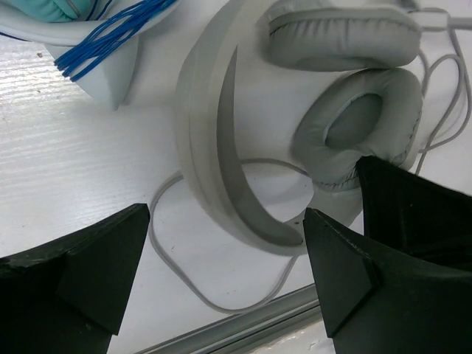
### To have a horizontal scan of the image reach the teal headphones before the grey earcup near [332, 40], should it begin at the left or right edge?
Left

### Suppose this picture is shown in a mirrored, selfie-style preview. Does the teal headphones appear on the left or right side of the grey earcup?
Right

